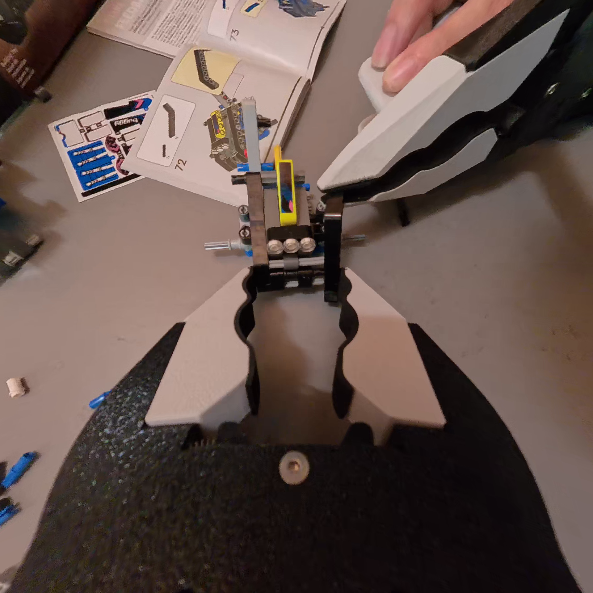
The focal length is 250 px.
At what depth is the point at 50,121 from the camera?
19.2 cm

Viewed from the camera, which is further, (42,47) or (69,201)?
(42,47)

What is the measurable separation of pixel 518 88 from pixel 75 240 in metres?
0.265

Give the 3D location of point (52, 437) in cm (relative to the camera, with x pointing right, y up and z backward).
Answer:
(-13.0, -7.5, -13.2)

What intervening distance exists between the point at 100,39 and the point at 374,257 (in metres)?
0.307

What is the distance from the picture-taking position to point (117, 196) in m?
0.176

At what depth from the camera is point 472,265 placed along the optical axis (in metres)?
0.173

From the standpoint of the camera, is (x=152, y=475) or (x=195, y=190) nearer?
(x=152, y=475)

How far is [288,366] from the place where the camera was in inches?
5.85

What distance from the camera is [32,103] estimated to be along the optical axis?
0.196m

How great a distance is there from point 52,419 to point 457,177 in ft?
1.014

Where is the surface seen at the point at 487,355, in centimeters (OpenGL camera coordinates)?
(11.9, -3.7, -15.5)

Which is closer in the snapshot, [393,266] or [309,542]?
[309,542]

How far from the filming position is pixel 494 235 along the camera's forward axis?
7.11 inches

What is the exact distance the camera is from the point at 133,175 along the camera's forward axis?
0.182 m

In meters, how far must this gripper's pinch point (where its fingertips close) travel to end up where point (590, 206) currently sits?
0.236

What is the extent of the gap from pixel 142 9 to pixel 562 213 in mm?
398

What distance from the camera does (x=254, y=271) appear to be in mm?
133

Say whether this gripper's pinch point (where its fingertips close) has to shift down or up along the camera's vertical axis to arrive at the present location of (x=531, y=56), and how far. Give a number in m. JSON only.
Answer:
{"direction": "up", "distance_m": 0.079}

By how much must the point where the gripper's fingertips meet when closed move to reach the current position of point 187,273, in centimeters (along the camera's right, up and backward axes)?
(-7.1, 0.1, -1.0)

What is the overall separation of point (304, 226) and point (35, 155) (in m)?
0.213

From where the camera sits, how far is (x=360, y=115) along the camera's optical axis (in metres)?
0.208

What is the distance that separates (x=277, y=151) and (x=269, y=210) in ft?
0.104

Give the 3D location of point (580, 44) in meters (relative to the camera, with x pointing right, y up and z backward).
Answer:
(0.113, 0.100, -0.099)

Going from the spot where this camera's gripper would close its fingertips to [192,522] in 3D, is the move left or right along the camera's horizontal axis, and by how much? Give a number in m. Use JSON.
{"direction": "left", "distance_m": 0.018}

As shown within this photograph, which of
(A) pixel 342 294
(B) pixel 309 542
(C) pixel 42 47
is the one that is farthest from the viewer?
(C) pixel 42 47

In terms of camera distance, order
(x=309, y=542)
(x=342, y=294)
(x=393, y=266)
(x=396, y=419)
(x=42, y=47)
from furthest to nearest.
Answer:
(x=42, y=47)
(x=393, y=266)
(x=342, y=294)
(x=396, y=419)
(x=309, y=542)
